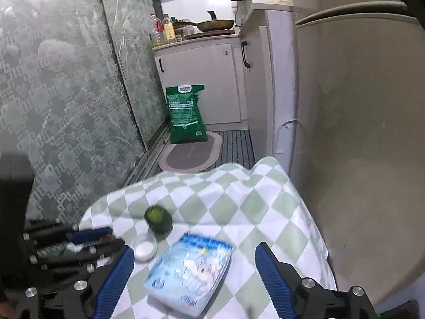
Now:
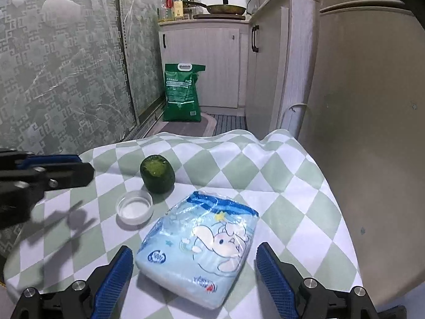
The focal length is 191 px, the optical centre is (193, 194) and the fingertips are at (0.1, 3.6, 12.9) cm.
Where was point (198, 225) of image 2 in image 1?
[187, 259]
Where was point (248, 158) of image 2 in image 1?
[230, 198]
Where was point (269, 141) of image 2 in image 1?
[253, 174]
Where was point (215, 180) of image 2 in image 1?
[204, 219]
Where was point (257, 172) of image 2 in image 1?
[237, 209]
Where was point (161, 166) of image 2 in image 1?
[159, 215]
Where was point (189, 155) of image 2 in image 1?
[183, 200]
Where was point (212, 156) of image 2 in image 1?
[201, 198]
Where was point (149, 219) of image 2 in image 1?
[154, 255]
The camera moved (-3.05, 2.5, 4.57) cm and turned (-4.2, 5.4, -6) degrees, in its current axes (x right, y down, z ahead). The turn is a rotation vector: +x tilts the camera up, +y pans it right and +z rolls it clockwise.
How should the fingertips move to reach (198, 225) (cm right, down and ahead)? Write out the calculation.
Match in image 1: (187, 259)
Lens distortion: small
Without the rotation = (187, 259) rotated by (4.2, -5.4, 6) degrees = (163, 242)
Shift in x = 163 - 198 = -35 px
Pixels from centre = 163 - 193 = -30 px
Depth = (focal length * move right - pixels from centre * move ahead) / shift = (191 * (-3.05) - (-30) * 4.57) / (-35) = (-582.55 - (-137.1)) / (-35) = -445.45 / (-35) = 12.7 cm
Right of the camera = (x - centre x) * depth / focal length = (198 - 193) * 12.7 / 191 = 0.3 cm
Down from the camera = (y - centre y) * depth / focal length = (225 - 194) * 12.7 / 191 = 2.1 cm
From the fingertips = (right, down, depth) - fingertips = (0.3, 2.1, 12.7) - (0.1, 3.6, 12.9) = (0.2, -1.5, -0.2) cm
Is that point where the fingertips would close? maybe
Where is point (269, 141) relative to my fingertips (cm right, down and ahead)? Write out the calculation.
Match in image 1: (253, 174)
Lens distortion: too large to triangulate
Depth by eye ~ 21.0 cm
Right of the camera ~ 9.1 cm
Down from the camera ~ -6.4 cm
From the fingertips = (right, down, depth) - fingertips = (9.1, -6.4, 21.0) - (0.1, 3.6, 12.9) = (9.0, -10.0, 8.1) cm
Is that point where the fingertips would close? no
